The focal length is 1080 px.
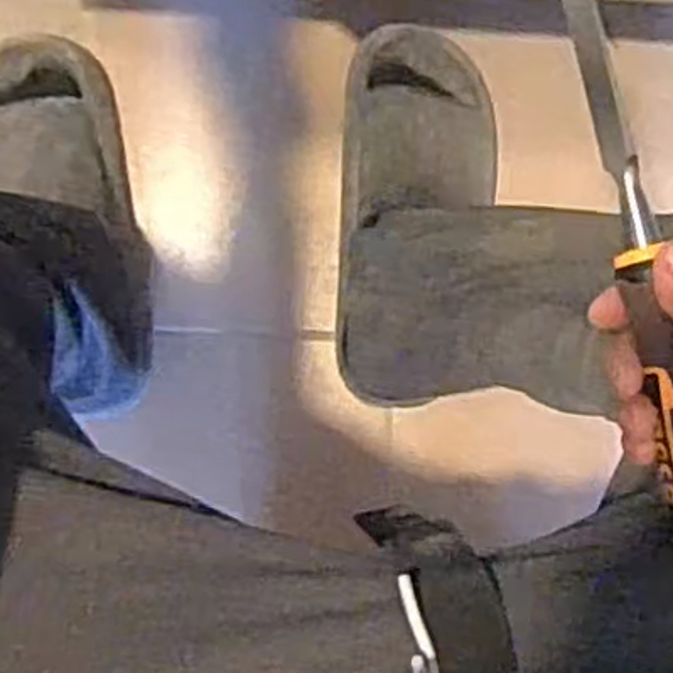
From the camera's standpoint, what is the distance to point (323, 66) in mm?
886

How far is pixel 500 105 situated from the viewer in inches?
35.37

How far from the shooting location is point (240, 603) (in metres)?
0.415

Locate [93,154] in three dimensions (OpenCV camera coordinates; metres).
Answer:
(-0.179, -0.134, 0.858)

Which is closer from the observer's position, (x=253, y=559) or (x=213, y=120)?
(x=253, y=559)

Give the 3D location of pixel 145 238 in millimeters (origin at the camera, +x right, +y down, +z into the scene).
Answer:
(-151, -77, 909)

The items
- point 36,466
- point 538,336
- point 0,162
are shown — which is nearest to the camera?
point 36,466

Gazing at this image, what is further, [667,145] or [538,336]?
[667,145]

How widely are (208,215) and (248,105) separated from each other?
0.093 metres

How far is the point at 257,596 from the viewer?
417 mm

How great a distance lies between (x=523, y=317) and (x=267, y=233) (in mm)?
281

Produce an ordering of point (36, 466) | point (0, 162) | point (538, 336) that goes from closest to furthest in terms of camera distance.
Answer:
point (36, 466)
point (538, 336)
point (0, 162)

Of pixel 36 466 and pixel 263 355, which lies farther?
pixel 263 355

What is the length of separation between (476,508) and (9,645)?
57.3cm

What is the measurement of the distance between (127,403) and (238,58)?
0.964 feet

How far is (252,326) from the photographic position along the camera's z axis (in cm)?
88.7

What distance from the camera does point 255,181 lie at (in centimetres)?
90.9

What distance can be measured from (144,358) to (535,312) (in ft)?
1.041

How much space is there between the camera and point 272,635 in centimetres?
41.4

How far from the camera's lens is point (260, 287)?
0.900m

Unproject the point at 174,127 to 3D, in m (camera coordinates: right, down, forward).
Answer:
(-0.127, -0.166, 0.914)

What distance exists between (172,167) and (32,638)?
0.579m

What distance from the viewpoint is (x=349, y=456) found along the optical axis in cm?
90.3
